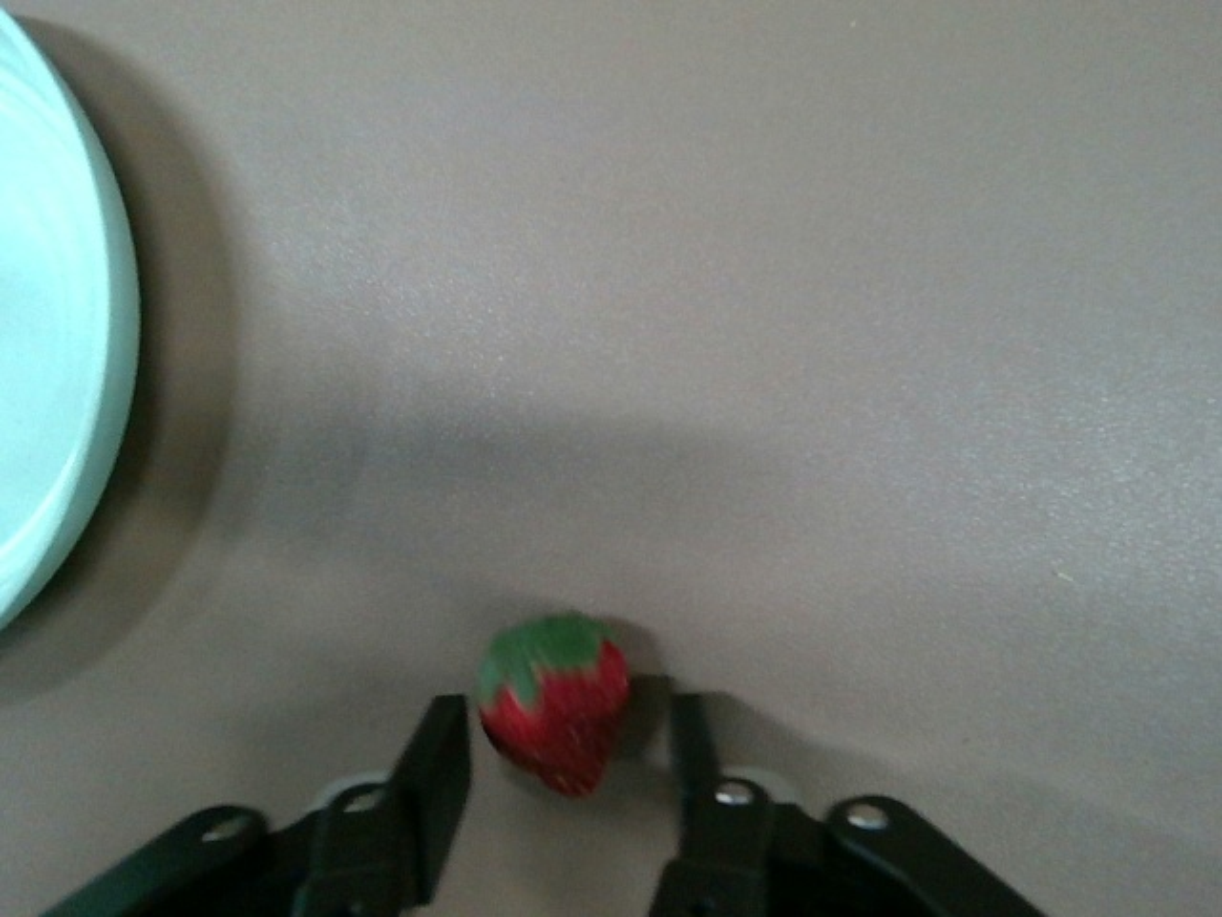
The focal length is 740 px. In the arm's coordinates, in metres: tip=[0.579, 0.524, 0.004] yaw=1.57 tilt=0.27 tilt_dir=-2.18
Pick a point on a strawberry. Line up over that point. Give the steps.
Strawberry: pixel (554, 703)
Going straight down, the gripper lands at: (567, 730)
Gap right in the image ≈ 0.004 m
Gap up in the image ≈ 0.012 m
Image right, in the arm's axes = (cos(yaw), sin(yaw)) = (cos(1.57), sin(1.57)) = (0.001, 1.000)
Image up, in the arm's axes = (-sin(yaw), cos(yaw)) = (-1.000, 0.001)
Move = gap right × image right + gap up × image up = 0.004 × (0.001, 1.000) + 0.012 × (-1.000, 0.001) = (-0.012, 0.004) m
New position = tip + move = (0.579, 0.524) + (-0.012, 0.004) = (0.567, 0.528) m
Length of the move = √((-0.012)² + 0.004²) = 0.013 m
Lined up before moving (within 0.02 m)? 0.013 < 0.02, so yes
